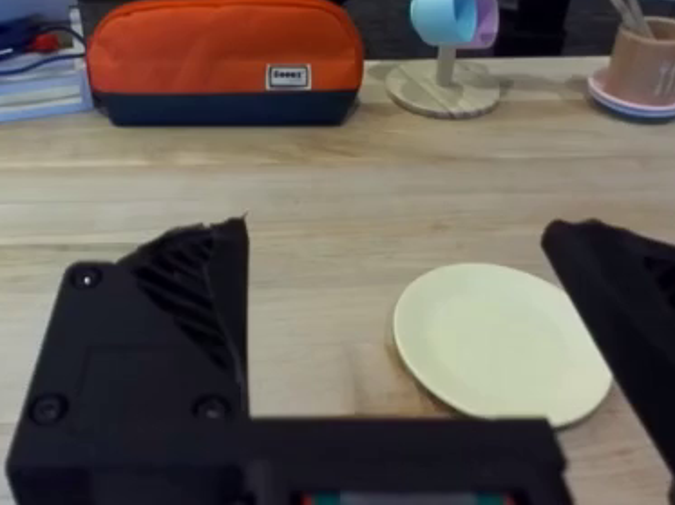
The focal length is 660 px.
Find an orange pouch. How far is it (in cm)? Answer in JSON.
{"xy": [243, 58], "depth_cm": 54.0}
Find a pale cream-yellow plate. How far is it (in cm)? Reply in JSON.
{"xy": [493, 339], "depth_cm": 37.0}
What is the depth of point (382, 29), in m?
2.718
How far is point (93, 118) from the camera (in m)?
0.580
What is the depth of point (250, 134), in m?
0.554
